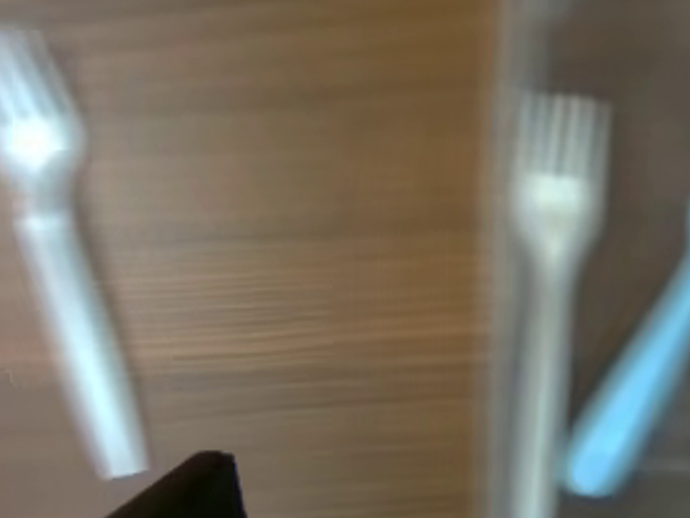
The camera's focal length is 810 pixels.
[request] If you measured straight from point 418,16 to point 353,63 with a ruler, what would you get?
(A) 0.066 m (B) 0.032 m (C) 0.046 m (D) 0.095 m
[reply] B
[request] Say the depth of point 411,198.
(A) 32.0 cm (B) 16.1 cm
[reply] A
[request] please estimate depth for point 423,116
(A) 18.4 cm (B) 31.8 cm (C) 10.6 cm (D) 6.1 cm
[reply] B
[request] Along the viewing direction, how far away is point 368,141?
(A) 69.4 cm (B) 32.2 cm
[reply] B
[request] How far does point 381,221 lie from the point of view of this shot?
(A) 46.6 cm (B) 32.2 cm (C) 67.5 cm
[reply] B
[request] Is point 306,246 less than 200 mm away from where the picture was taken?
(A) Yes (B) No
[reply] B
